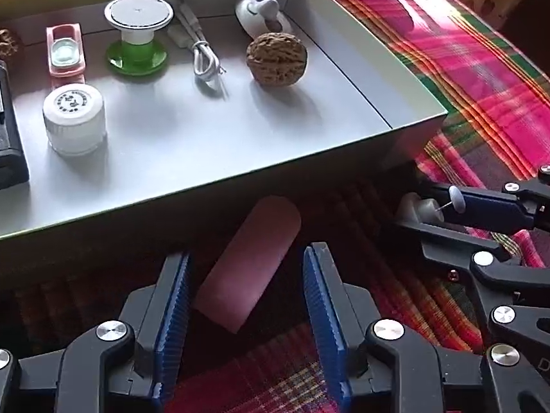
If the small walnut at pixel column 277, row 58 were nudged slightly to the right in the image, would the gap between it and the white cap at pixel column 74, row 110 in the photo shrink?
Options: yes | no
no

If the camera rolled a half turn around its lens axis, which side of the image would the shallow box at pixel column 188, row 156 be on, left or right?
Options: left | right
right

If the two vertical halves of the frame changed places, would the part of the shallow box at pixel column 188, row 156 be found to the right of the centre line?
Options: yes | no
yes

